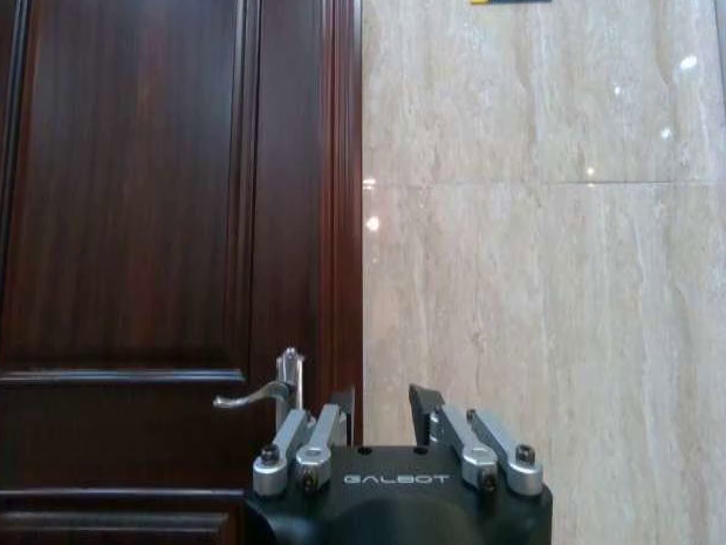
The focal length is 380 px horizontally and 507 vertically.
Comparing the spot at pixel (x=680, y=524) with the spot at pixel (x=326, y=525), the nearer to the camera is the spot at pixel (x=326, y=525).
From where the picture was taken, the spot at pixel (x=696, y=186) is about 20.1 in away.
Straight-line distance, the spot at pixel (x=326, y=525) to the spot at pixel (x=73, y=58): 32.8 in.
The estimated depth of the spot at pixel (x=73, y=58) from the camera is 26.7 in.
